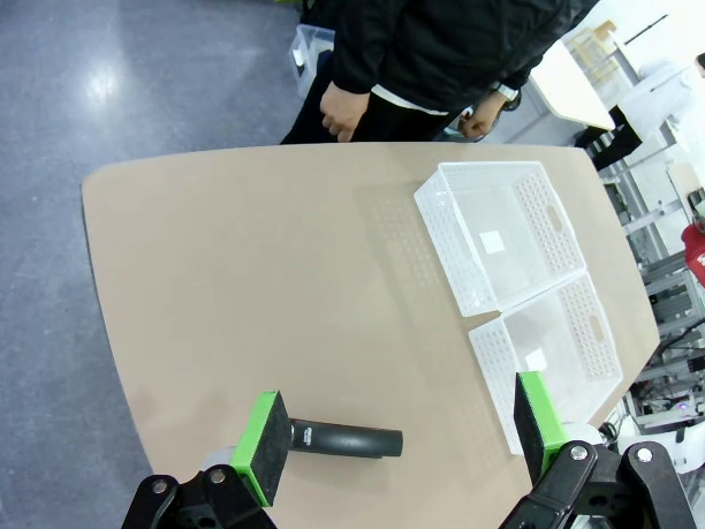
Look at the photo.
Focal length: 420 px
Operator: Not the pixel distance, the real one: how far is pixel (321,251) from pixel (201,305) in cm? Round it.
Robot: about 16 centimetres
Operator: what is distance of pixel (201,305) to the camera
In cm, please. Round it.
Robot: about 40 centimetres
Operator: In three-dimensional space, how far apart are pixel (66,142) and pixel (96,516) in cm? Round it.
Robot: about 120 centimetres
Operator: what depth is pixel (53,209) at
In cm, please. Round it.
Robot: about 109 centimetres
